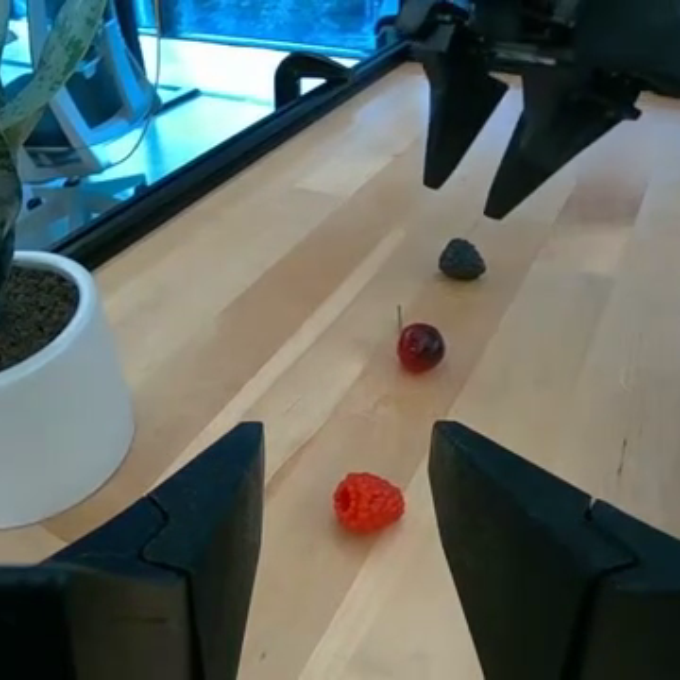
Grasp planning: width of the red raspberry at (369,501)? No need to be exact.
Best guess: 1 in.

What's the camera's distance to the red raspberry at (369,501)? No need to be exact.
The camera is 9 in from the red raspberry at (369,501).

